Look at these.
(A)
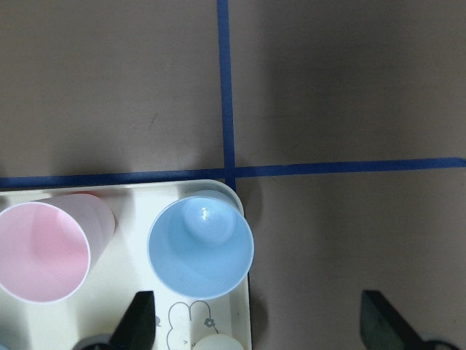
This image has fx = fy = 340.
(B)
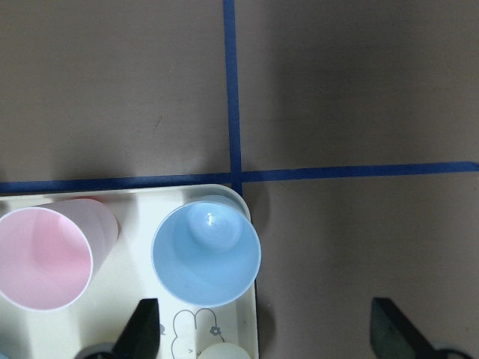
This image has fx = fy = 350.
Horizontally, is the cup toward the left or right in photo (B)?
left

